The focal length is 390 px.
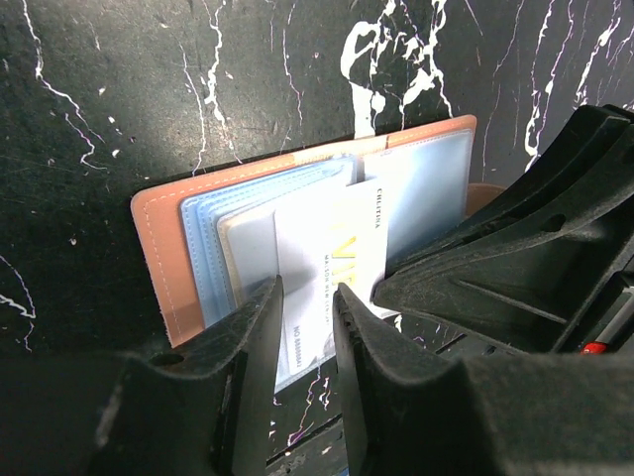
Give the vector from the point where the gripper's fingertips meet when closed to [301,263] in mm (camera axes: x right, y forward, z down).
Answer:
(-1, 5, -10)

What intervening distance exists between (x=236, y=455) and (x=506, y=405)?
2.15 inches

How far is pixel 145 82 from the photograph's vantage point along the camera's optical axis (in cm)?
10.8

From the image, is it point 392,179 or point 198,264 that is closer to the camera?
point 198,264

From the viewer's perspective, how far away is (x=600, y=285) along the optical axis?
0.478ft

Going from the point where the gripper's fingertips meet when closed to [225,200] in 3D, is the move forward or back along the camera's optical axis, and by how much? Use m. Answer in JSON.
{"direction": "back", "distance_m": 0.020}

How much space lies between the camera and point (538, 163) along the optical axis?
6.71 inches

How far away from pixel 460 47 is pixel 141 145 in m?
0.14

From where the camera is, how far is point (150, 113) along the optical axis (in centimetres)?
11.1

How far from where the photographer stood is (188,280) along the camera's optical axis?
5.30 inches

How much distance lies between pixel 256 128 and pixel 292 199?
2.8 cm

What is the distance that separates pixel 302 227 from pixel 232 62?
0.06m

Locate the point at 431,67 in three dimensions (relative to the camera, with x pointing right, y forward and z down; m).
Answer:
(0.052, 0.166, -0.074)

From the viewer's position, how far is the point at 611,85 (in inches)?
10.59

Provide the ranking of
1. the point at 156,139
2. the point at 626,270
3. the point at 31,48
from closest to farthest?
the point at 31,48
the point at 156,139
the point at 626,270

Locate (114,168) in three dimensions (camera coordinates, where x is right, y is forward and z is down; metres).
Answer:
(-0.057, 0.112, -0.021)

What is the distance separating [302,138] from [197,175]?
0.04 m

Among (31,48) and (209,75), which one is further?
(209,75)

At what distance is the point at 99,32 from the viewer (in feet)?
0.32

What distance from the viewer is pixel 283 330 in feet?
0.54

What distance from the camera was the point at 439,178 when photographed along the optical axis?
18.7cm

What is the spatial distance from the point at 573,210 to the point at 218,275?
13.1 cm

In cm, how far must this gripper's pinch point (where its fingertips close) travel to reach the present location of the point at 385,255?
4.9

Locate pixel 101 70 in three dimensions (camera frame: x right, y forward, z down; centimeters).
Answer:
(-5.5, 10.1, -4.4)

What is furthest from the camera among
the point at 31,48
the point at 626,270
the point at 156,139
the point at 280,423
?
the point at 280,423

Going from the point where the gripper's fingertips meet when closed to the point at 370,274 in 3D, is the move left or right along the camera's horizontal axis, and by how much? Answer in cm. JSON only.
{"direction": "right", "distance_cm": 3.0}

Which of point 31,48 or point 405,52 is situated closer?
point 31,48
